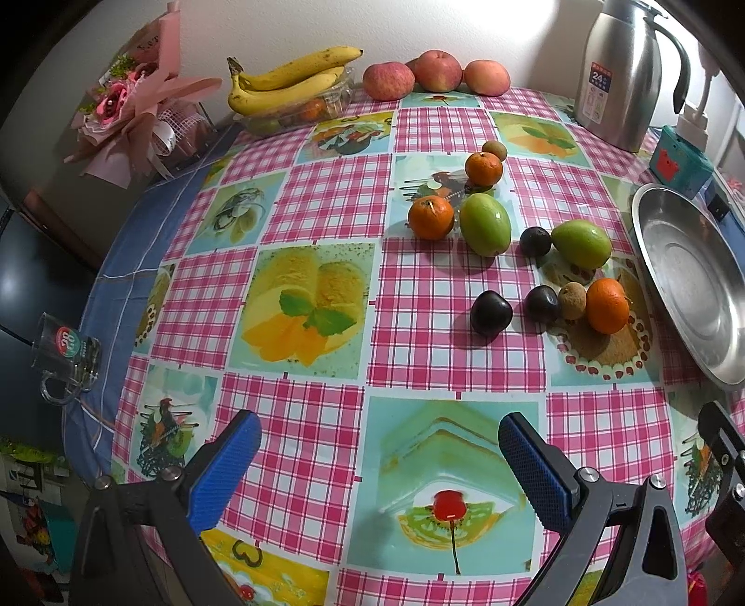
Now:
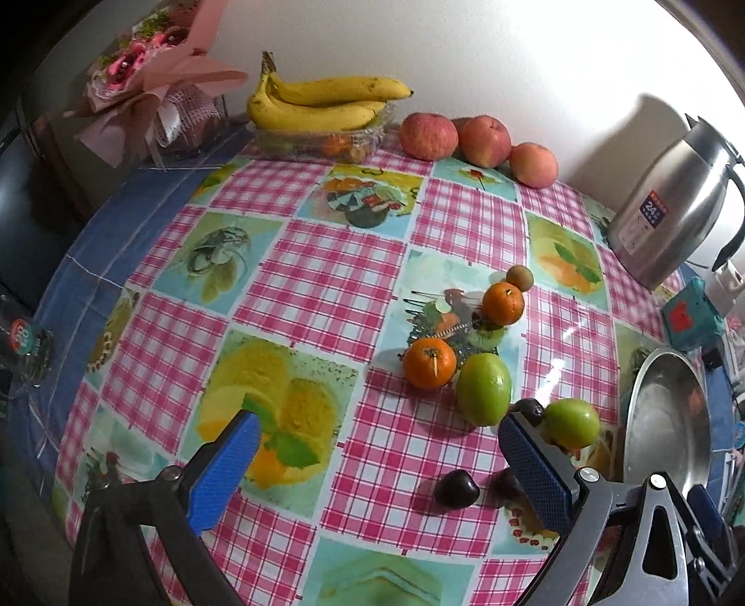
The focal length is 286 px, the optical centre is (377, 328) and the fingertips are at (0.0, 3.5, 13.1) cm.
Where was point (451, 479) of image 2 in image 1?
[481, 301]
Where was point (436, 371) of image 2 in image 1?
[434, 213]
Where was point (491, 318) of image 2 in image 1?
[478, 183]
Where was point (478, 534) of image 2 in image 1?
[529, 364]
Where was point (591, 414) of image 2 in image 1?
[593, 228]
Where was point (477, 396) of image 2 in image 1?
[478, 225]
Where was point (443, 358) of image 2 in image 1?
[438, 204]
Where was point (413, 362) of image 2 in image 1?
[415, 215]
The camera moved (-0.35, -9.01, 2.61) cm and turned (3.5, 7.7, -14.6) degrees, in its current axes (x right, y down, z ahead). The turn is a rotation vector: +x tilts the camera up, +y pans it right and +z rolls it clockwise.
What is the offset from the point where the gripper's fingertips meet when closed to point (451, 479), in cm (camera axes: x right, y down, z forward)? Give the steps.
Match in image 1: (481, 301)
Lens distortion: too large to triangulate
Depth by eye ≈ 16.0 cm
Right of the camera ≈ 4.7 cm
Down from the camera ≈ 9.6 cm
From the fingertips = (right, down, depth) - fingertips = (4.7, 9.6, 16.0) - (0.0, 3.5, 13.1) = (4.7, 6.1, 2.9) cm
Between the fingers? no
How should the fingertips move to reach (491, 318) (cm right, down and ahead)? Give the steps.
Match in image 1: (478, 183)
Lens distortion: too large to triangulate
Depth by eye ≈ 22.0 cm
Right of the camera ≈ 9.3 cm
Down from the camera ≈ -0.8 cm
From the fingertips = (right, down, depth) - fingertips = (9.3, -0.8, 22.0) - (0.0, 3.5, 13.1) = (9.3, -4.3, 8.9) cm
Between the fingers? no
